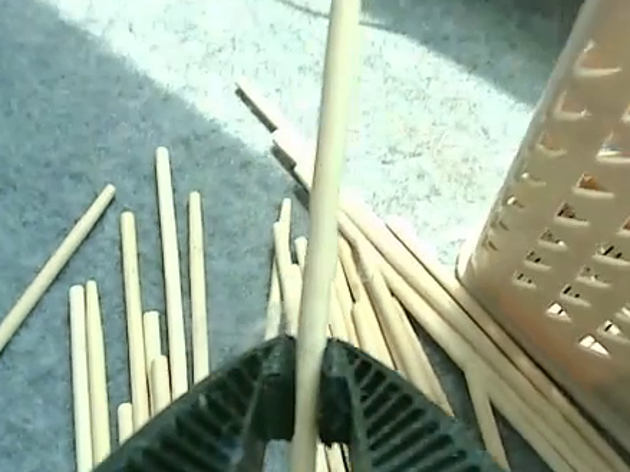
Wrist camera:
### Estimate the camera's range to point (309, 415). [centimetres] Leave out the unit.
12.7

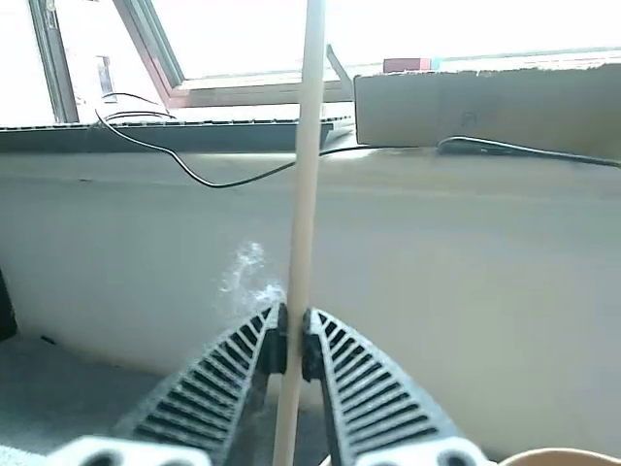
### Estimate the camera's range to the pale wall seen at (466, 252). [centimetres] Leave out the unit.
34.3

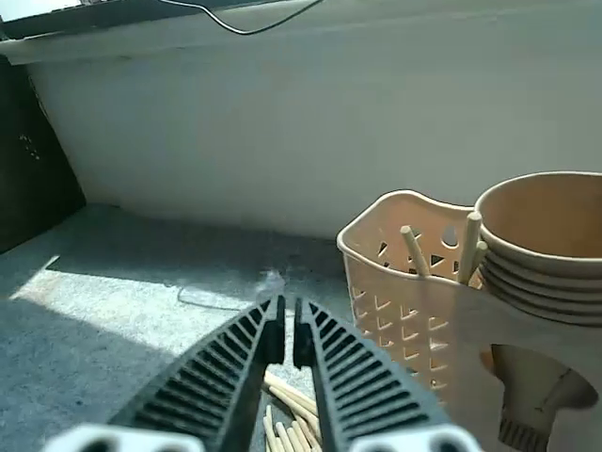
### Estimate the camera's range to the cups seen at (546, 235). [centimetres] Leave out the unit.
21.2

